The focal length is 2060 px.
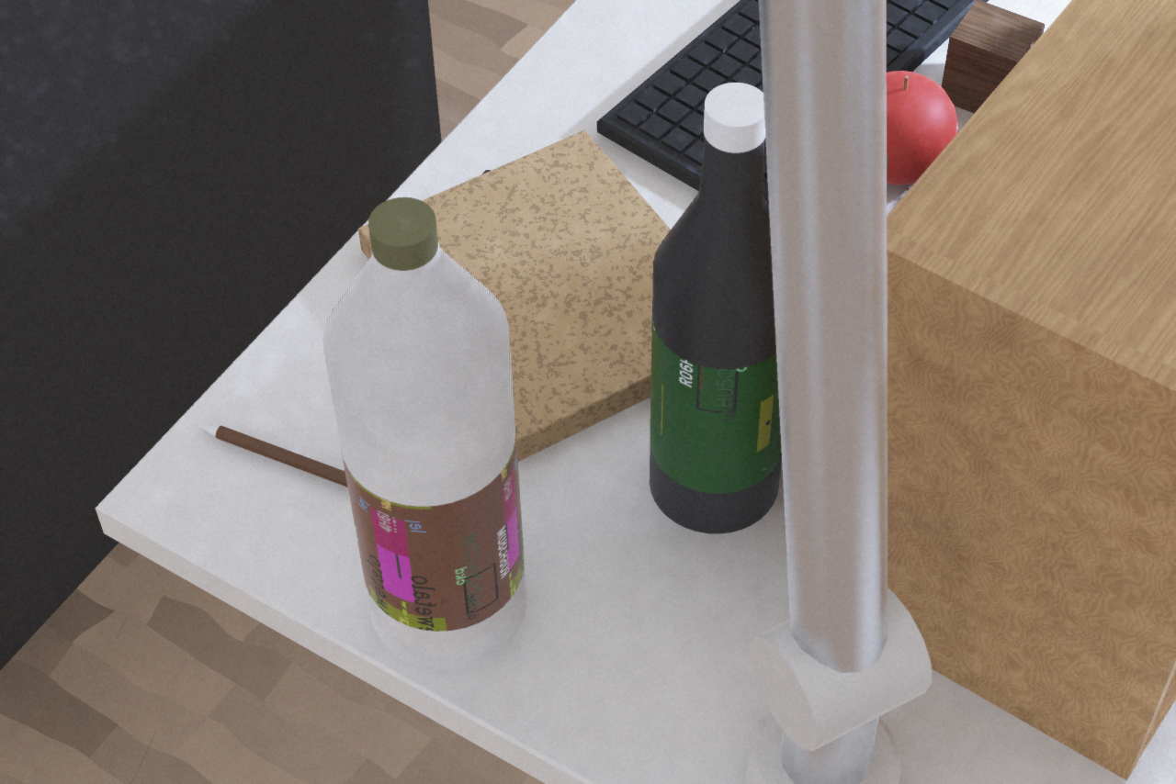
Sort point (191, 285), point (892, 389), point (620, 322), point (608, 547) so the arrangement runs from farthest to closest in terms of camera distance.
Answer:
point (191, 285) > point (620, 322) > point (608, 547) > point (892, 389)

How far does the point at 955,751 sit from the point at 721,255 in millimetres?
298

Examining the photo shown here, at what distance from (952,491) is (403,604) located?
29.2 centimetres

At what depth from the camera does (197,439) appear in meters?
1.229

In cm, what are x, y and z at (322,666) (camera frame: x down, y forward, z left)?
(24.8, 186.5, 24.0)

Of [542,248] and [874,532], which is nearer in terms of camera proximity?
[874,532]

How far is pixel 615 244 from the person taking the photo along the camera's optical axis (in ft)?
4.242

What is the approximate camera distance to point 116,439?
6.139ft

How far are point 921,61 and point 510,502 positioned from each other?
538mm

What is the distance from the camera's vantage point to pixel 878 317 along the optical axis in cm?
81.7

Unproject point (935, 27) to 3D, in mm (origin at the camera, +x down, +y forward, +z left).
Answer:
(-253, 1426, -241)

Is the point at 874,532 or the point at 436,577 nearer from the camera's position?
the point at 874,532

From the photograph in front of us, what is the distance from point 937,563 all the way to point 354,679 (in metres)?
0.909

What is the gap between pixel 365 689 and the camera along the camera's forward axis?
1.849 m

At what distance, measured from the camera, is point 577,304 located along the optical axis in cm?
126.3

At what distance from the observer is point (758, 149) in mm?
979

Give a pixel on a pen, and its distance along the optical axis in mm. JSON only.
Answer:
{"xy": [277, 453], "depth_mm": 1211}

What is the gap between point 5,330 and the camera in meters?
1.658
